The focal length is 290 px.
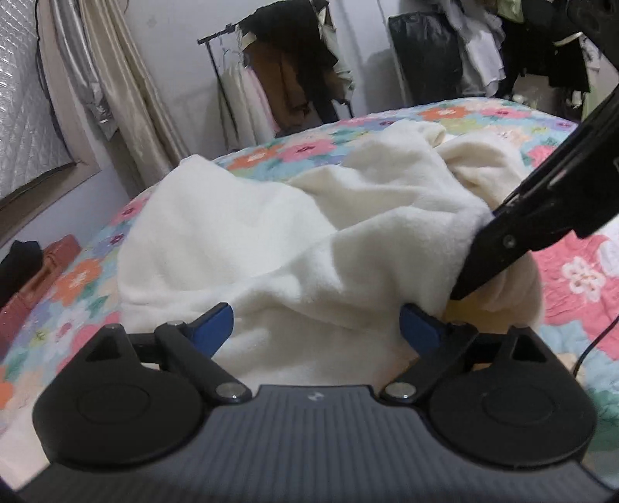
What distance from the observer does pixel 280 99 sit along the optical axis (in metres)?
1.085

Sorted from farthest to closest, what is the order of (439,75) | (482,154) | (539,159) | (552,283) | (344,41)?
(344,41) → (439,75) → (539,159) → (482,154) → (552,283)

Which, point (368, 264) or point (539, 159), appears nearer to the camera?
point (368, 264)

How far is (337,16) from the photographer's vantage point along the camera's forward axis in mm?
1125

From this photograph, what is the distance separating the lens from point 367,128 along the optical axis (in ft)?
2.406

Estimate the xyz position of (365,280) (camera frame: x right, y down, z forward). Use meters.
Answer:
(0.024, 0.018, 0.132)

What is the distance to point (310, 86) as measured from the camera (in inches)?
41.68

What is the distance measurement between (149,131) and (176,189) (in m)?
1.132

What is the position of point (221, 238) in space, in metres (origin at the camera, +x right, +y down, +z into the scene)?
(-0.088, -0.004, 0.264)

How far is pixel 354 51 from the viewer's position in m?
1.229

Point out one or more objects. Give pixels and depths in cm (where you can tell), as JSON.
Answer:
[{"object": "flowered quilt", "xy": [77, 286], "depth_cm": 43.5}, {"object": "cable", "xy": [589, 349]}, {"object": "white fleece garment", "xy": [248, 240], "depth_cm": 26.9}]

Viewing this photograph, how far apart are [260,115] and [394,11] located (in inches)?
36.73

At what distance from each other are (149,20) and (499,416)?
186.3 centimetres

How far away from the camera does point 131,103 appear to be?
3.293 feet

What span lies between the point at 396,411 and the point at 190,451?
1.73 inches

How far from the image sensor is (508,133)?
48.1 centimetres

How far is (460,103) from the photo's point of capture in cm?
77.2

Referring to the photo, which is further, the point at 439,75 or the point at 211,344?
the point at 439,75
